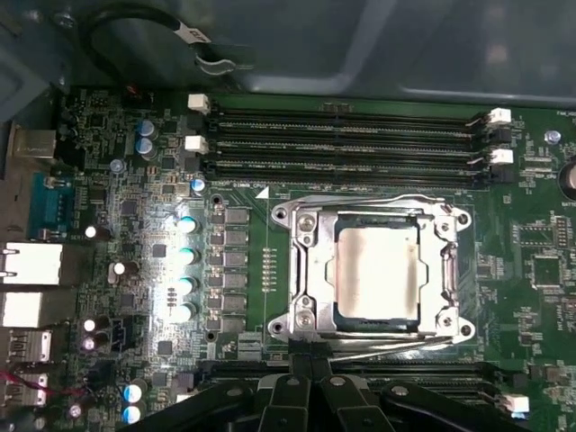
How far does the cpu near (377, 269) lie from the point of view of this shot?
A: 0.17 m B: 0.11 m
A

I want to know how far the green board near (116, 180) is from the camera.
A: 0.18 m B: 0.03 m C: 0.05 m D: 0.10 m
A

What is the depth value of pixel (403, 284)?
A: 0.30 m B: 0.17 m
B

Estimate how far from the lens pixel (446, 140) is.
A: 0.32 m B: 0.19 m
B

Estimate how far from the lens pixel (398, 219) is.
A: 0.37 m B: 0.18 m
B

Estimate the distance that separates pixel (398, 219) and the cpu near (377, 269).
0.03 m

